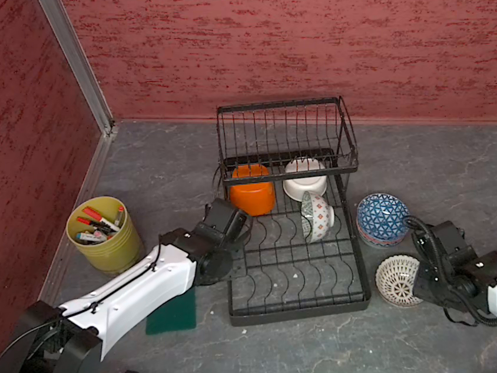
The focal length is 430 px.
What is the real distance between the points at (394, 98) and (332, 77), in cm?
19.9
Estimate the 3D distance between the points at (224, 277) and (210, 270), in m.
0.17
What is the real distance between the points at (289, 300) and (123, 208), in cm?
39.2
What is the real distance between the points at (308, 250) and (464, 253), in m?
0.37
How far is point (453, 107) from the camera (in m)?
1.23
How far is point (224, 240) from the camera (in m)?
0.69
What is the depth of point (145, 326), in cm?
86.1
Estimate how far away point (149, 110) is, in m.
1.25
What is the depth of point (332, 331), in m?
0.86
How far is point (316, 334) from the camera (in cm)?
85.8
